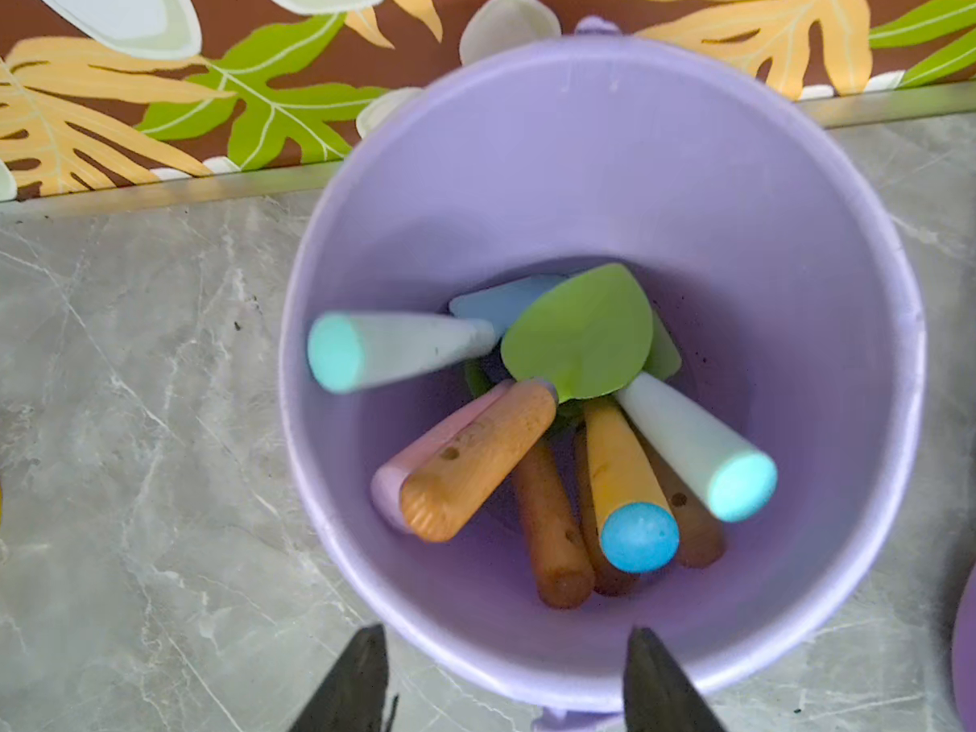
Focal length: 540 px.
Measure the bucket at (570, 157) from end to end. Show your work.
Real size: about 20.4 cm
Edges: (385, 124), (819, 627)
Size in pixels = sqrt((819 - 385)^2 + (627 - 124)^2) = 664 px
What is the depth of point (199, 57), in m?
0.33
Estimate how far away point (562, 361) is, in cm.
24.0
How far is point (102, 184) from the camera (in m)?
0.45
